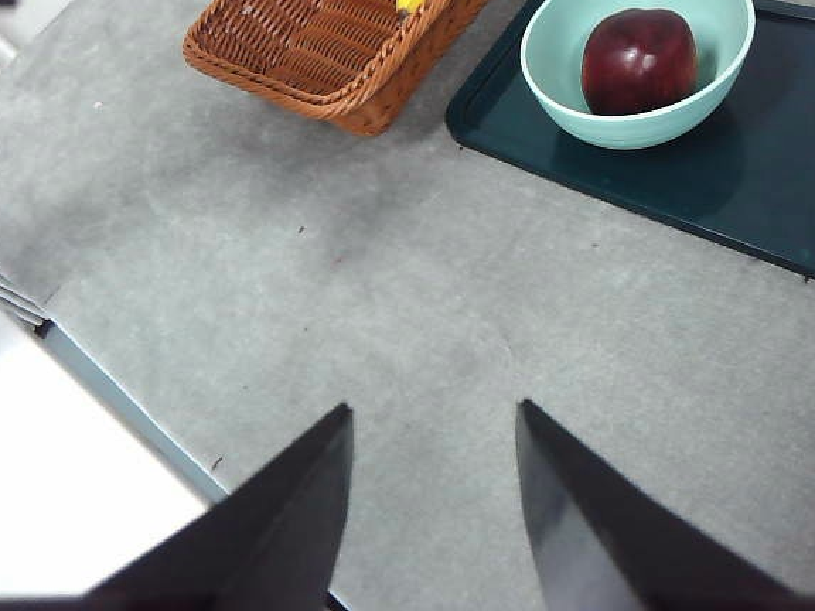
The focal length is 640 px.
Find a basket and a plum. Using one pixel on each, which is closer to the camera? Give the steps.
Basket: at (321, 45), depth ≈ 50.8 cm
Plum: at (638, 60), depth ≈ 33.3 cm
Compare the depths: 33.3 < 50.8
Answer: plum
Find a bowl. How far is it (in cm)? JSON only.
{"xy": [563, 86], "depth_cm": 38.6}
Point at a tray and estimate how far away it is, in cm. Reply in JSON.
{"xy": [790, 171], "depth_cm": 33.5}
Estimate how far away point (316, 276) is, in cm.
40.9
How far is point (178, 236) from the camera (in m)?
0.468
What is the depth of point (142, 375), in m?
0.416
